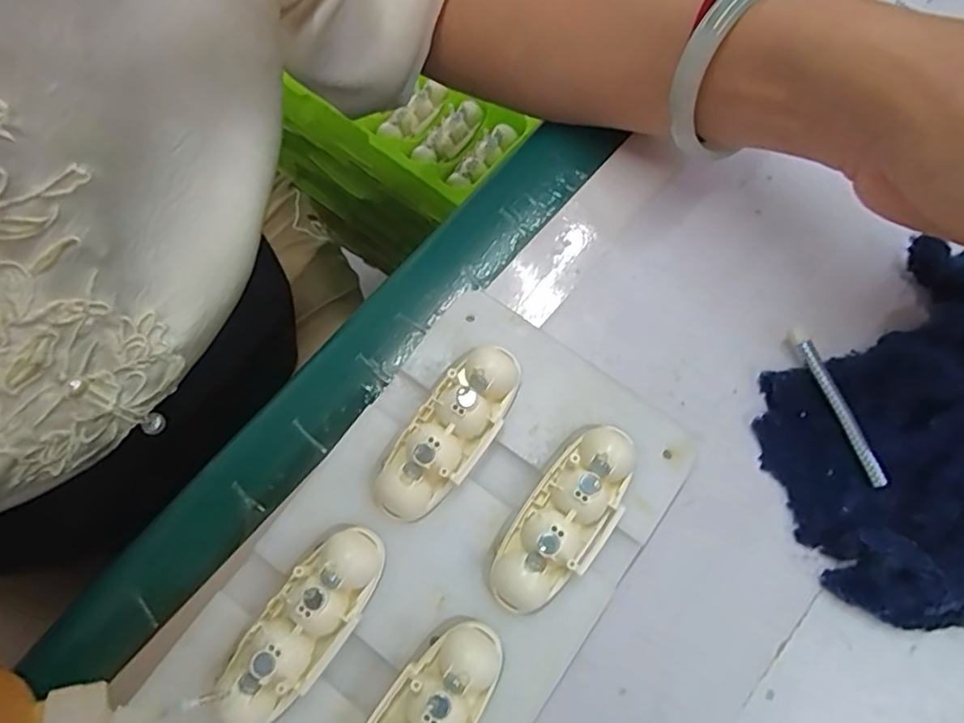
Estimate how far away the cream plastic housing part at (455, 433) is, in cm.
19.8
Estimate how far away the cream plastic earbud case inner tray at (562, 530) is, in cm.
19.0
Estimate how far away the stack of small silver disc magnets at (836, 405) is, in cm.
21.8
